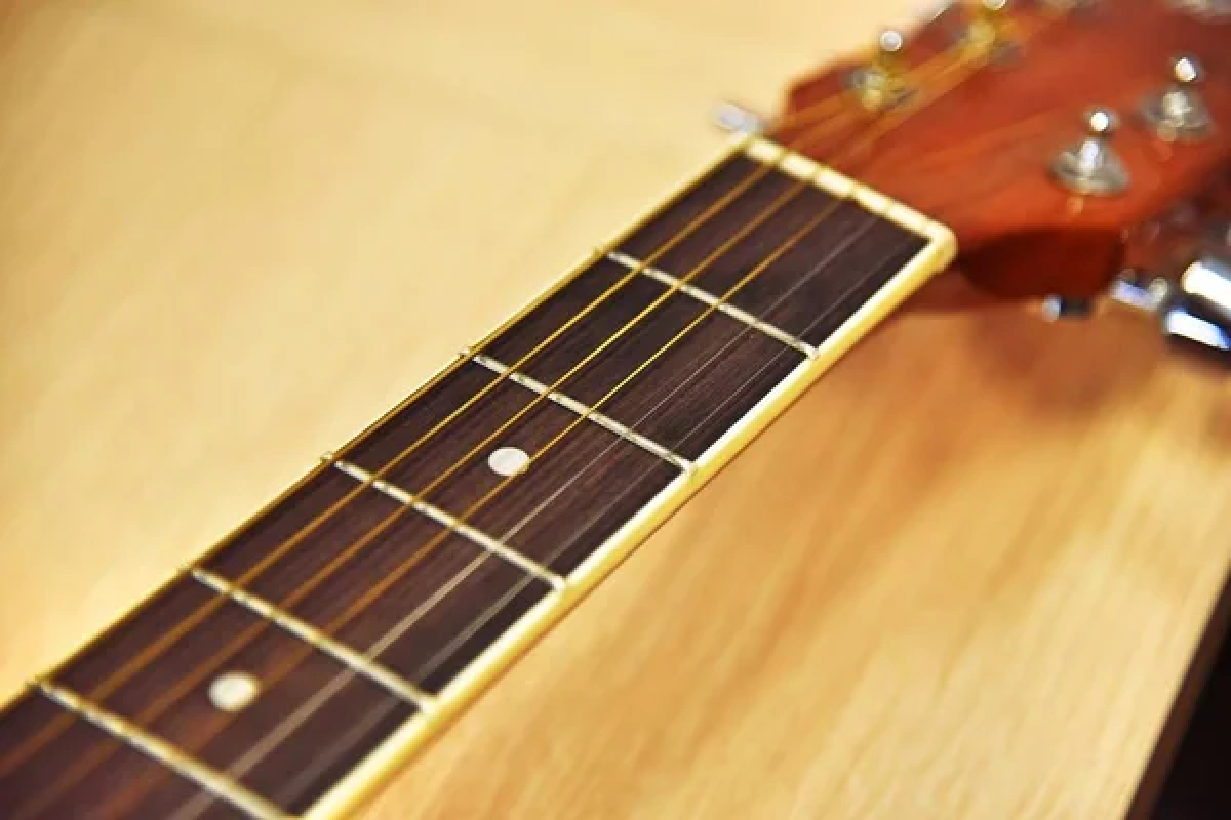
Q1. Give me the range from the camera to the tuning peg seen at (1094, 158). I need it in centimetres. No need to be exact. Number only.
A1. 48

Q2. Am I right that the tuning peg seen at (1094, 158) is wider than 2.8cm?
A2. nope

